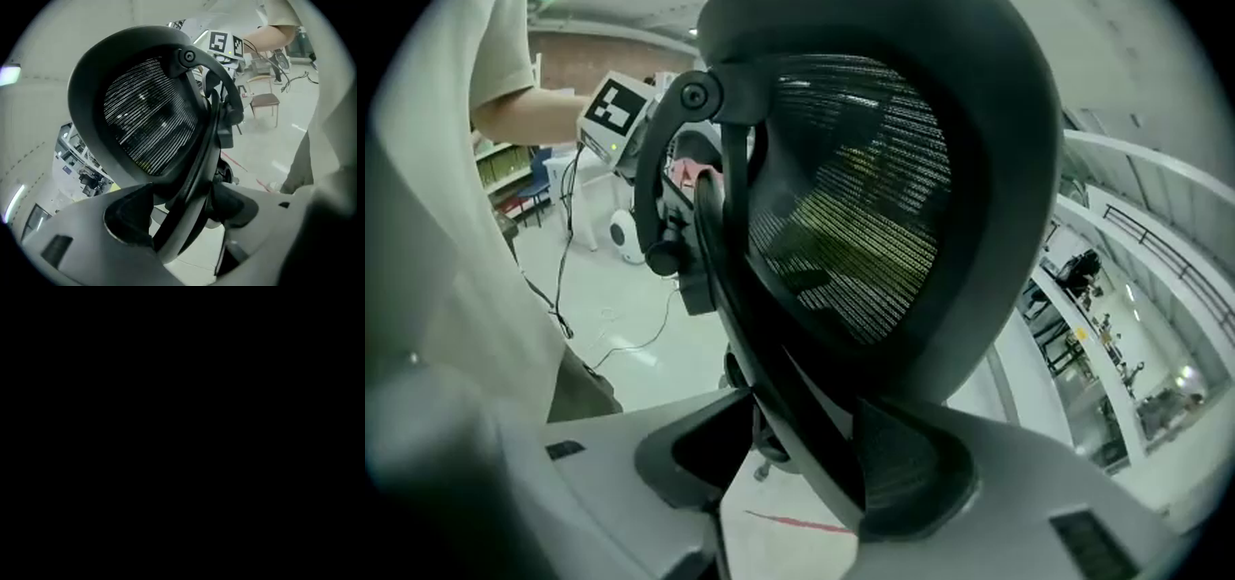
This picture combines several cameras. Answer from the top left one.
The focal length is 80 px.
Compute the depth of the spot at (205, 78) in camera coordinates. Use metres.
0.231 metres.
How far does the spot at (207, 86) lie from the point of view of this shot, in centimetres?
25.3 centimetres.
